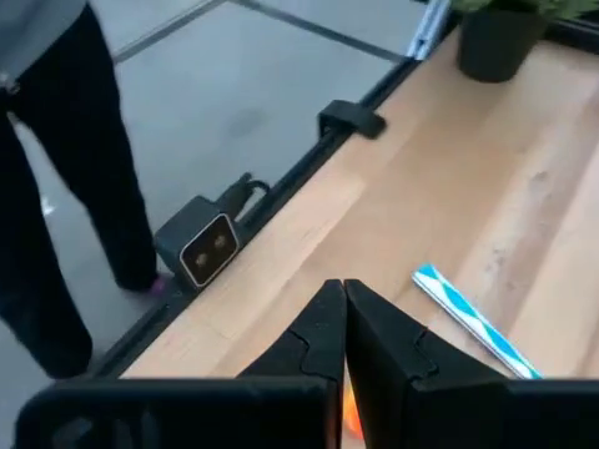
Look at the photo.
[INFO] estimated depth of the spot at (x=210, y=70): 1857 mm.
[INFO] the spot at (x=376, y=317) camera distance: 80 mm.
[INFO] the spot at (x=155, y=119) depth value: 1674 mm.
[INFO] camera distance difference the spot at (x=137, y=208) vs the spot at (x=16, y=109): 304 mm.
